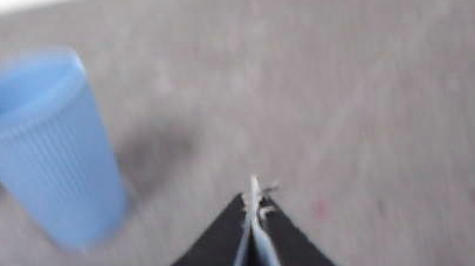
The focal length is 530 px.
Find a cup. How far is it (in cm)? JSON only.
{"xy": [27, 118], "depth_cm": 29.3}
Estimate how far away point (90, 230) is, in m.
0.35
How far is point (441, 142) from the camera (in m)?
0.34
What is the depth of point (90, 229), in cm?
34.9
